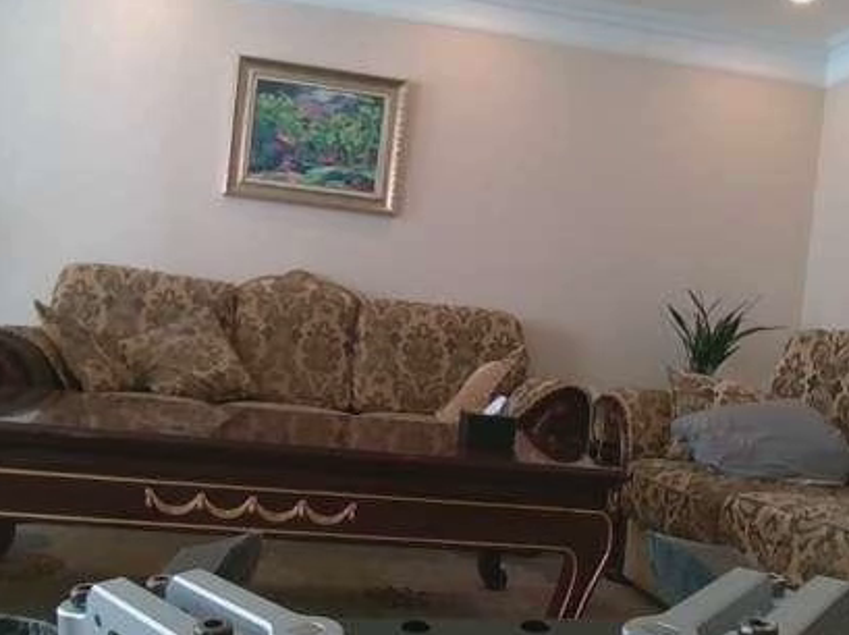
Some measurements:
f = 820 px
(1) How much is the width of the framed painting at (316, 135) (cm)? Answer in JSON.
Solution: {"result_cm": 76.8}
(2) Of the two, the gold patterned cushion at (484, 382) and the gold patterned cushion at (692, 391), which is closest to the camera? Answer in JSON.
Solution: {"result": "gold patterned cushion at (692, 391)"}
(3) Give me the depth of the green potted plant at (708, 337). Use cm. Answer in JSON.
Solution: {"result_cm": 384.8}
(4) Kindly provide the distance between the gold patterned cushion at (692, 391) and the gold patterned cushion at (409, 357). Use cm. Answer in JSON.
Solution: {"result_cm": 126.0}
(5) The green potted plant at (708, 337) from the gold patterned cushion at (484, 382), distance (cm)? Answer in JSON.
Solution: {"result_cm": 127.0}
